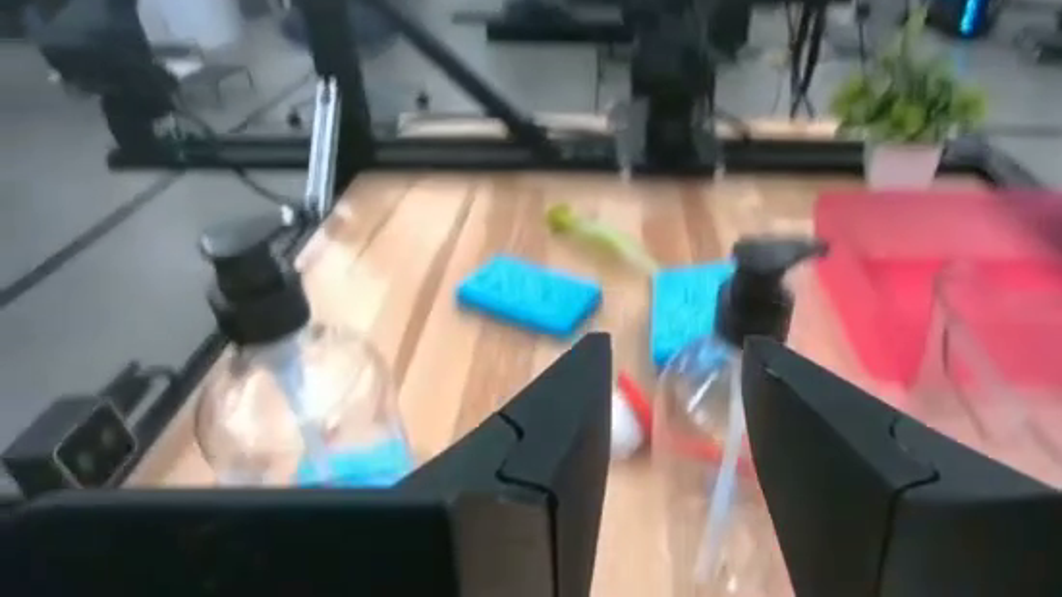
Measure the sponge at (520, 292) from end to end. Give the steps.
Physical size ≈ 10.8 cm
Endpoints: (468, 277), (590, 314)
Size in pixels = √((590 − 468)² + (314 − 277)²) = 127 px
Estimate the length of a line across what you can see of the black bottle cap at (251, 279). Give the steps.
Physical size ≈ 4.2 cm
Endpoints: (236, 220), (268, 341)
Size in pixels = √((268 − 236)² + (341 − 220)²) = 125 px
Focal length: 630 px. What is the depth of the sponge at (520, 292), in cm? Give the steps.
Depth = focal length × physical size ÷ size in pixels = 630 × 10.8 ÷ 127 = 53.6 cm
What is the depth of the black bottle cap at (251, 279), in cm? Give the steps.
Depth = focal length × physical size ÷ size in pixels = 630 × 4.2 ÷ 125 = 21.2 cm
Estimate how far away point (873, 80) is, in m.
0.642
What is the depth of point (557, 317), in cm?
47.9
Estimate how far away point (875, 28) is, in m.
3.900
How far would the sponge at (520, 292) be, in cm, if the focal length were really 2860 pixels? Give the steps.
Depth = focal length × physical size ÷ size in pixels = 2860 × 10.8 ÷ 127 = 243.2 cm
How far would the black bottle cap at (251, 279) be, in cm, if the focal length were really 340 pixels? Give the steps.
Depth = focal length × physical size ÷ size in pixels = 340 × 4.2 ÷ 125 = 11.4 cm
